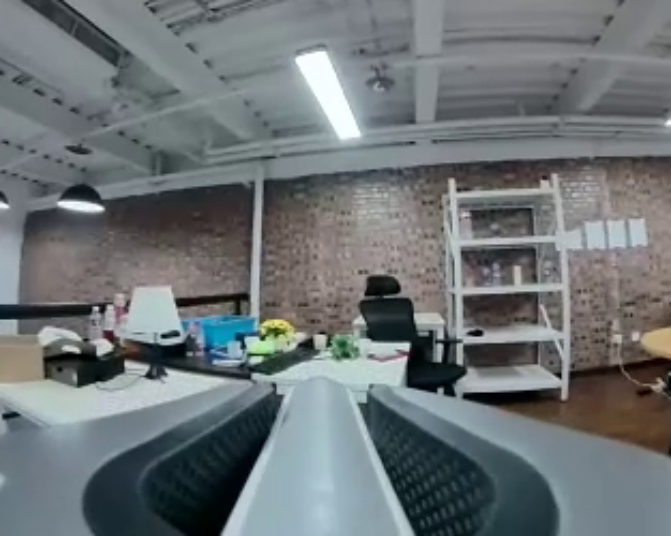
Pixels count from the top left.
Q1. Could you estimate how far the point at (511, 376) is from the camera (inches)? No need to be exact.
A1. 112in

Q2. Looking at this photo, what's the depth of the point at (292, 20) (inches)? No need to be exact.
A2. 78in

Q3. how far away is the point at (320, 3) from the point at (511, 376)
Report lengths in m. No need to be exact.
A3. 3.53m

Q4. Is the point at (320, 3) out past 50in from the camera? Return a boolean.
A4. true

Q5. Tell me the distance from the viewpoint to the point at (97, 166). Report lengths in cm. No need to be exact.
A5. 460cm

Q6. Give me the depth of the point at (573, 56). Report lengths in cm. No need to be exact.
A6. 169cm

